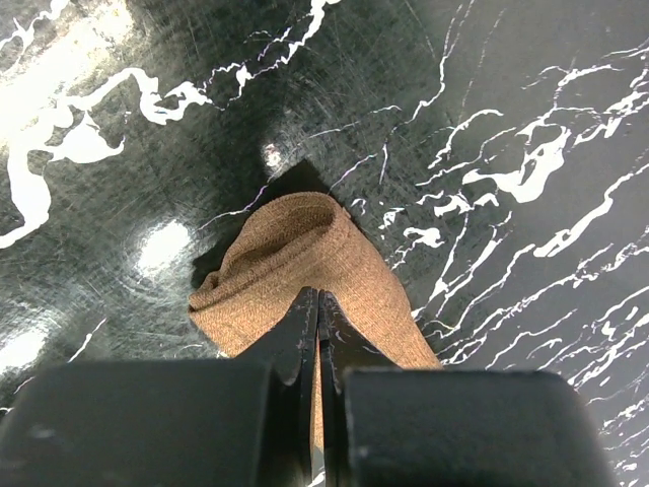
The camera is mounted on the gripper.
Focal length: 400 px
**If you measured straight from the spot at pixel x=203, y=200 to the spot at pixel x=600, y=49 with a ruler, what would you get? Reply in plain English.**
Straight-line distance, the spot at pixel x=203, y=200 to the spot at pixel x=600, y=49: 7.4 inches.

**Check if the spot at pixel x=203, y=200 is closer to camera than the spot at pixel x=452, y=331. Yes or no?**
yes

**Which is closer to the camera if you compare the spot at pixel x=432, y=417 and the spot at pixel x=319, y=228? Reply in plain English.**
The nearer to the camera, of the spot at pixel x=432, y=417 and the spot at pixel x=319, y=228, is the spot at pixel x=432, y=417.

**What is the direct line distance between the spot at pixel x=573, y=210 and the spot at pixel x=593, y=89? Reply in plain English.**
The distance from the spot at pixel x=573, y=210 to the spot at pixel x=593, y=89 is 2.5 inches.

**How long would a straight line from the spot at pixel x=432, y=417 to the spot at pixel x=452, y=331 be? Reply in plain English.**
The distance from the spot at pixel x=432, y=417 to the spot at pixel x=452, y=331 is 8.5 inches.

**Which has the larger distance to the camera, the spot at pixel x=573, y=210 or the spot at pixel x=593, y=89? Reply in plain English.**
Of the spot at pixel x=573, y=210 and the spot at pixel x=593, y=89, the one sitting further away is the spot at pixel x=573, y=210.

**I want to know how far the spot at pixel x=600, y=49 is from the camera. Reply in plain English.**
In this image, the depth of the spot at pixel x=600, y=49 is roughly 6.9 inches.

